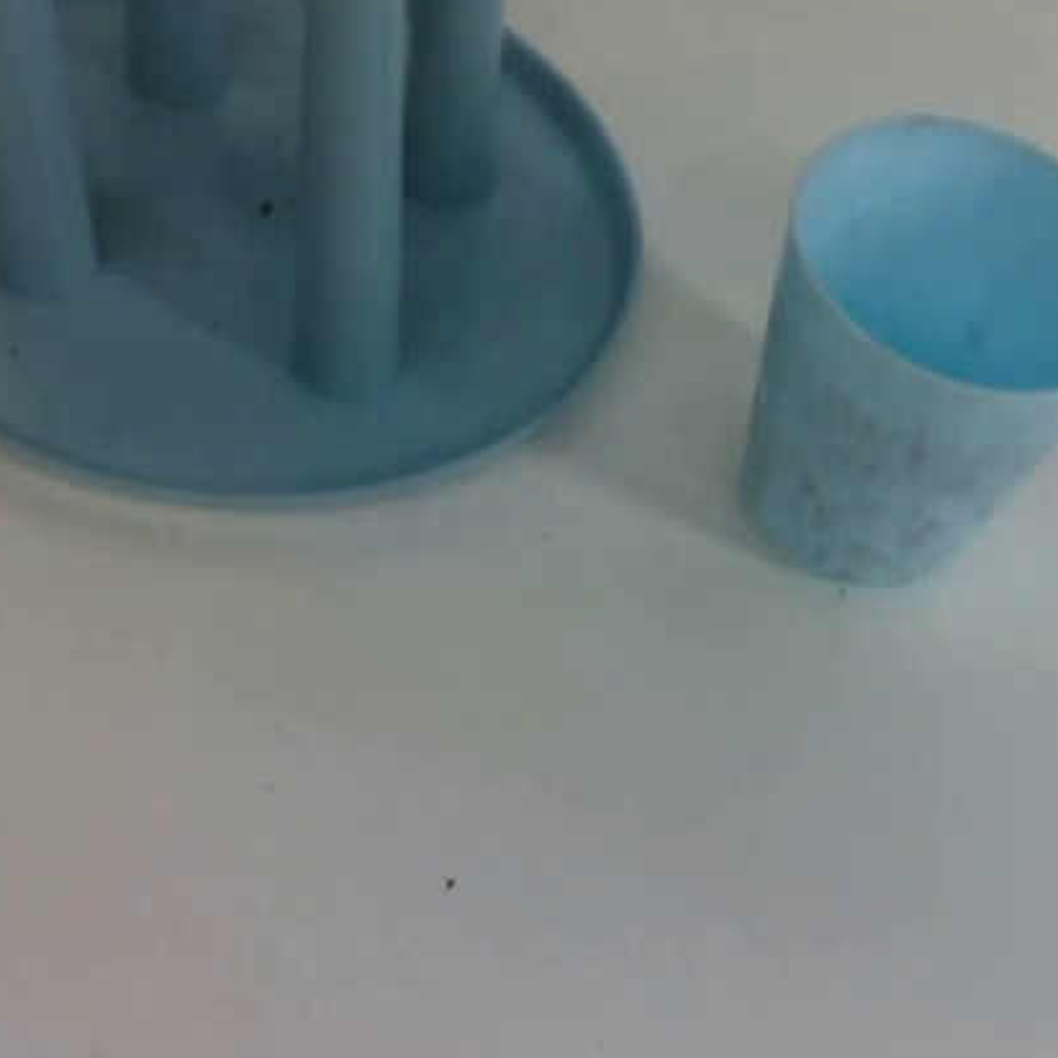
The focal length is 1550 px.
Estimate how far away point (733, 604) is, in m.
0.367
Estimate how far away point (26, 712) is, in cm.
31.0
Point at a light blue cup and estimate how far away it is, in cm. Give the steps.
Pixel: (959, 299)
Endpoints: (905, 582), (994, 131)
Span in pixels = √((994 − 905)² + (582 − 131)²) = 460 px
True span ≈ 10.4 cm
Depth = focal length × true span ÷ span in pixels = 1550 × 10.4 ÷ 460 = 35.0 cm
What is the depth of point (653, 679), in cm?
35.1
